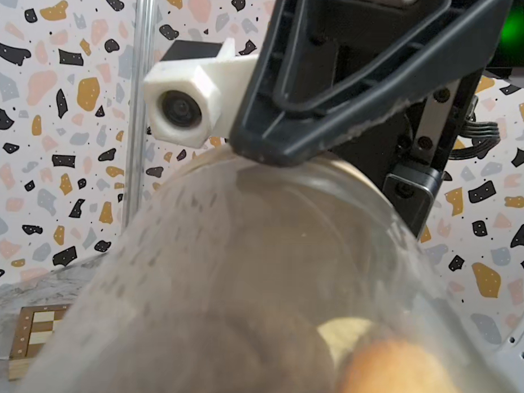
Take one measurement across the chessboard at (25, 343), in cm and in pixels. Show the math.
True size ≈ 11.0 cm
Edge pixels: (8, 376), (47, 305)
Size in pixels = sqrt((47 - 8)^2 + (376 - 305)^2) = 81 px
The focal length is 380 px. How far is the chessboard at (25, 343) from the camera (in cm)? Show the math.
Distance = focal length * true size / size in pixels = 380 * 11.0 / 81 = 51.6 cm
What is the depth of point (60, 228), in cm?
76.6
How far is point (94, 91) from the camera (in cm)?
76.5
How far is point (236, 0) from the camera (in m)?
0.77
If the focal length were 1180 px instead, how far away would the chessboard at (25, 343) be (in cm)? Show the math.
Distance = focal length * true size / size in pixels = 1180 * 11.0 / 81 = 160.2 cm
